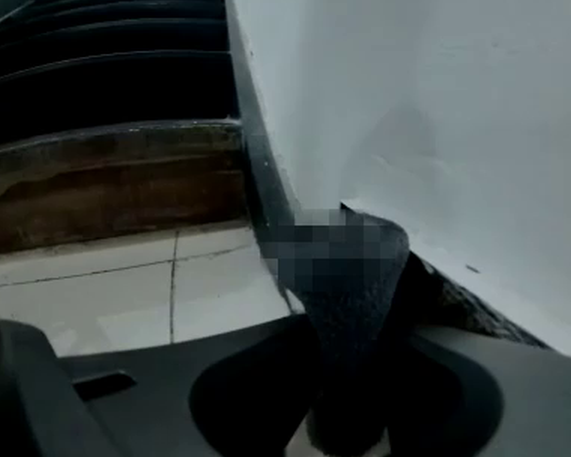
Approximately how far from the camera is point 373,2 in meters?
0.099

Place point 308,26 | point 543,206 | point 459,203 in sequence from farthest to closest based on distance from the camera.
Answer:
point 308,26
point 459,203
point 543,206

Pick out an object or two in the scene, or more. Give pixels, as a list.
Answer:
- dark cloth (350,326)

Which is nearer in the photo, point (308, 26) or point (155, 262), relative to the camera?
point (308, 26)

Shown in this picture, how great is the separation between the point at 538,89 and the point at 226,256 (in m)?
0.326

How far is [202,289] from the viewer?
262 millimetres

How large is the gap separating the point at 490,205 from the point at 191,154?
13.78 inches

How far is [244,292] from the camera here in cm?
25.5

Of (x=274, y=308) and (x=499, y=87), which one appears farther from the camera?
(x=274, y=308)

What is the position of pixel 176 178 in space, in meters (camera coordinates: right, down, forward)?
(-0.164, -0.070, 0.331)

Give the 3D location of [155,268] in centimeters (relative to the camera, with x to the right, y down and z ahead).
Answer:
(-16.8, 5.3, 28.8)

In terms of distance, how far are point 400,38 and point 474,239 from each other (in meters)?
0.119

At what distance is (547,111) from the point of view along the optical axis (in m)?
0.038

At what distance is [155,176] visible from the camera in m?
0.321

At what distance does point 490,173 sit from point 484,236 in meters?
0.028

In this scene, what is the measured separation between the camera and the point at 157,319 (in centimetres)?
23.4

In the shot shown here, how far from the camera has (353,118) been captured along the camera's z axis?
143 mm

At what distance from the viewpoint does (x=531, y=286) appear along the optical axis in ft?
0.181
